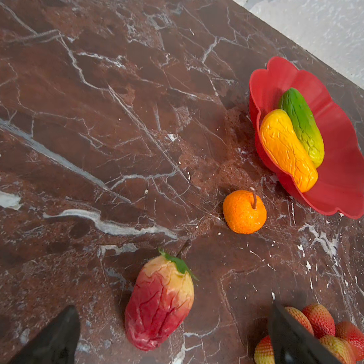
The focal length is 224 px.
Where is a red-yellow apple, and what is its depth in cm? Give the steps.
Position in the image: (159, 300)
Opposite edges: (132, 290), (186, 316)
Size in pixels = √((186 - 132)² + (316 - 290)²) = 60 px
Actual size ≈ 4.6 cm
Depth = focal length · actual size / size in pixels = 224 · 4.6 / 60 = 17.2 cm
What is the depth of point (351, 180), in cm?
36.7
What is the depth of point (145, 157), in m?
0.253
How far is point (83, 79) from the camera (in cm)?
25.0
